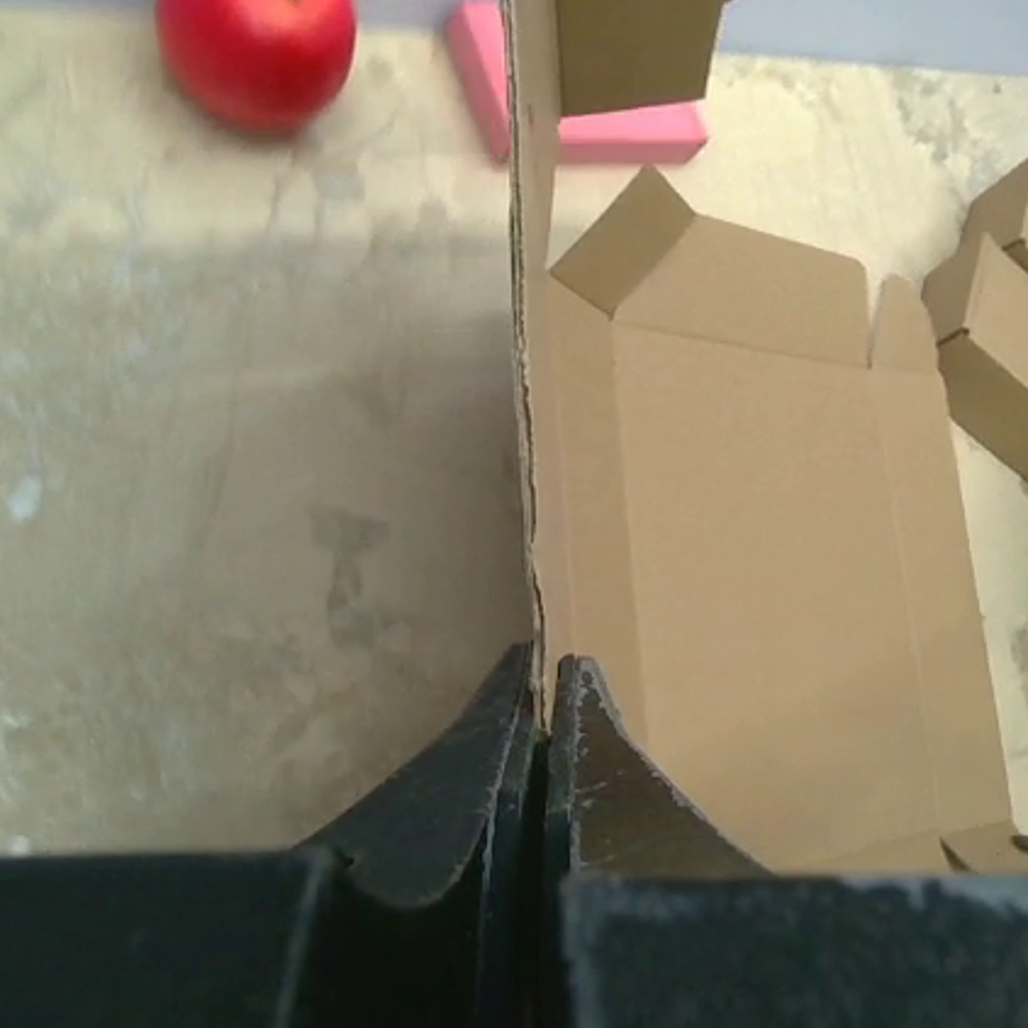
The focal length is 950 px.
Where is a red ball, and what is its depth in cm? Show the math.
Position in the image: (257, 10)
Endpoints: (159, 26), (354, 26)
Span in the image = 354 − 159 = 195 px
Real span ≈ 7.5 cm
Depth = focal length × real span ÷ span in the image = 950 × 7.5 ÷ 195 = 36.5 cm
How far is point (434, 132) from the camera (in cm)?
46.5
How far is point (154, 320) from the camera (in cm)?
36.6
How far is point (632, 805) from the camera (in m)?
0.085
